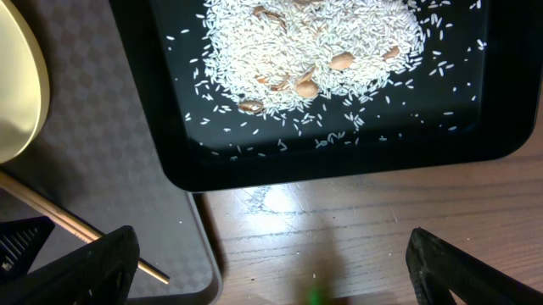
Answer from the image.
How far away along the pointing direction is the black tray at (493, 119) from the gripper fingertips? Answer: around 5.2 inches
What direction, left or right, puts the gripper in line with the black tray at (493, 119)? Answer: right
